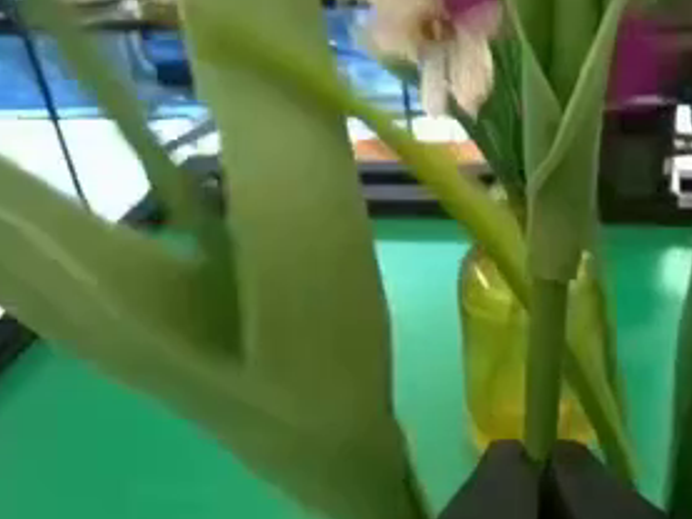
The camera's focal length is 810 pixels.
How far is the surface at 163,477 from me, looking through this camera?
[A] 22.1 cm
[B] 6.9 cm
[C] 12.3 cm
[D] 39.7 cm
[D]
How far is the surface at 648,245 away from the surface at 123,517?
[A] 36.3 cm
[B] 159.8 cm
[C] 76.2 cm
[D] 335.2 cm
[A]
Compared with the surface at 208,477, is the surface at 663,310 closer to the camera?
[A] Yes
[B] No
[B]
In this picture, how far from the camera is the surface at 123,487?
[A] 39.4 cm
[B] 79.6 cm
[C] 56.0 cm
[A]
